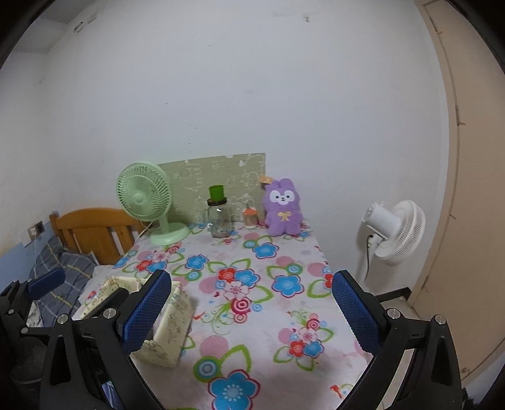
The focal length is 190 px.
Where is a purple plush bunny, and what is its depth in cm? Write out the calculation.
Location: (281, 200)
Edges: (264, 210), (299, 205)
Span in the image = sqrt((299 - 264)**2 + (210 - 205)**2) = 35 px
Real span ~ 12.8 cm
Distance from the camera = focal length * real span / span in the image = 190 * 12.8 / 35 = 69.5 cm
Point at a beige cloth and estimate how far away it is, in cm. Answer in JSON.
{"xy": [162, 350], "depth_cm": 22.8}
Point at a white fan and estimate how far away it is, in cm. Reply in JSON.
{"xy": [398, 229], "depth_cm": 60.3}
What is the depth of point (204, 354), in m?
0.291
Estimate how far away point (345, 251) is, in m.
0.890
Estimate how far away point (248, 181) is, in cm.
77.8
